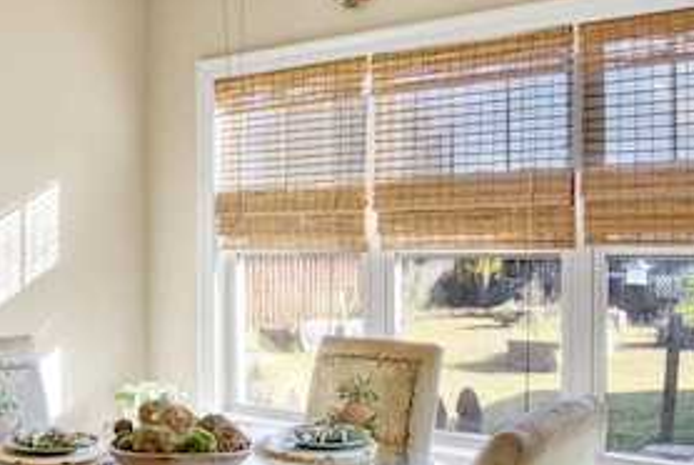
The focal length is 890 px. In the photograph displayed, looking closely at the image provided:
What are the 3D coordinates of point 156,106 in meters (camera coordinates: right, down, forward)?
(-0.93, -0.61, 4.22)

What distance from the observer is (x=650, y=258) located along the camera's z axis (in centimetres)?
304

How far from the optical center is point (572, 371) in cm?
315

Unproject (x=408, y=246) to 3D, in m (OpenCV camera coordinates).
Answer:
(0.23, 0.05, 3.49)

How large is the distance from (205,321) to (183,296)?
0.57 ft

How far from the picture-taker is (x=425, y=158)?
3.46 meters

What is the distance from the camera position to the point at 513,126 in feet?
10.7

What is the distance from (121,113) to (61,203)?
561mm

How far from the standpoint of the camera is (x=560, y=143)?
3.16 m

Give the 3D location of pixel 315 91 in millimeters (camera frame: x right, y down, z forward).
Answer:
(-137, -590, 3728)

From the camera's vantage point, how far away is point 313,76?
12.2 feet

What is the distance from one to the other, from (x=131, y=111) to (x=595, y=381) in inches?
94.7

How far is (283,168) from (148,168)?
2.57 feet

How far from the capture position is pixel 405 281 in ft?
11.7

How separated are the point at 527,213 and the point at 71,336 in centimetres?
202

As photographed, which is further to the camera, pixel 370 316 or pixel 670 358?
pixel 370 316

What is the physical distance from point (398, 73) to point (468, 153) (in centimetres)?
44

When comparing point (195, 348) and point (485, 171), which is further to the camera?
point (195, 348)

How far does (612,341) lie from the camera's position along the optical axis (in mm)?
3107

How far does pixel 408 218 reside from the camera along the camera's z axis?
3478 millimetres

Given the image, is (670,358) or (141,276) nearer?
(670,358)
